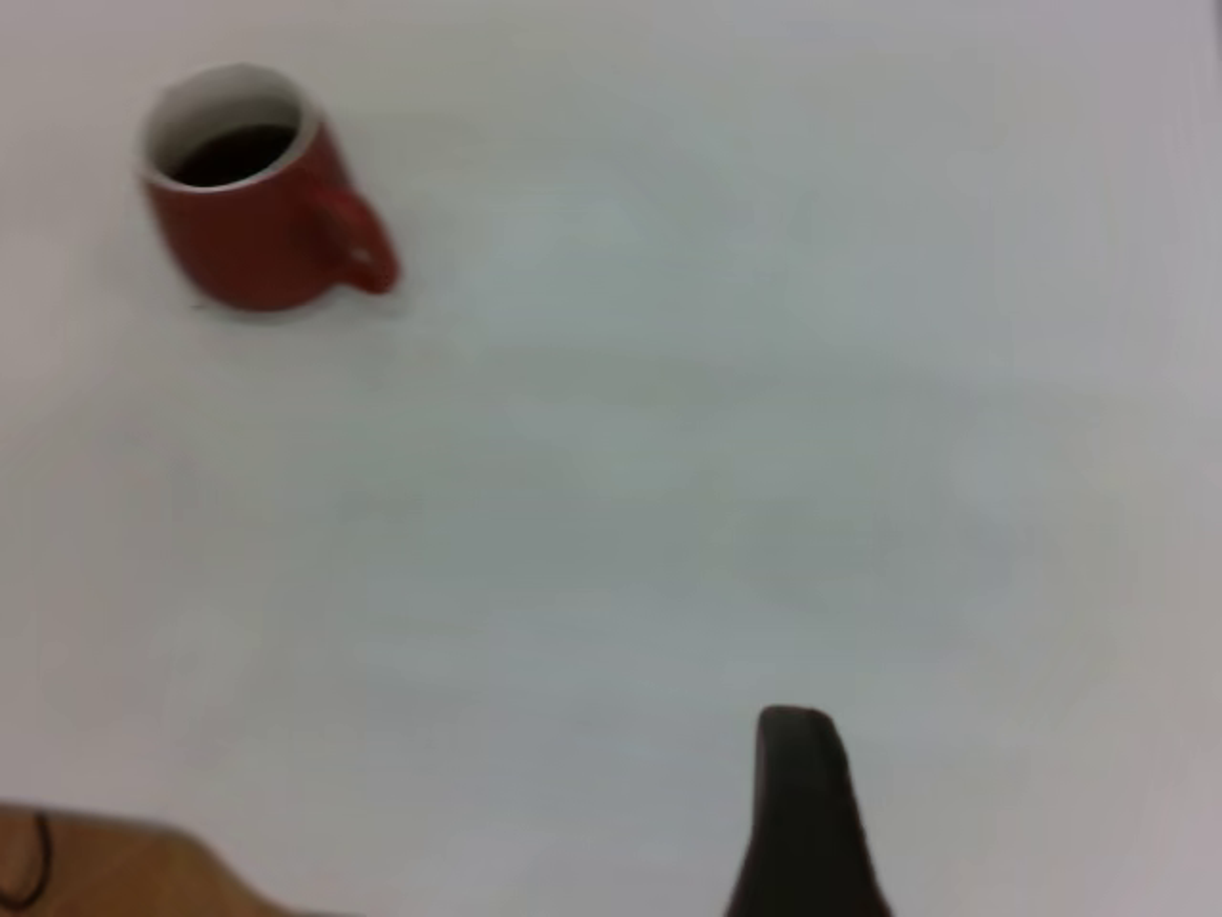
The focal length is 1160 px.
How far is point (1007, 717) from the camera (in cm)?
48.7
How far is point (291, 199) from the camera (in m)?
0.53
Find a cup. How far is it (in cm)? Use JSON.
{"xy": [251, 239], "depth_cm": 53.9}
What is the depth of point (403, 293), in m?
0.59
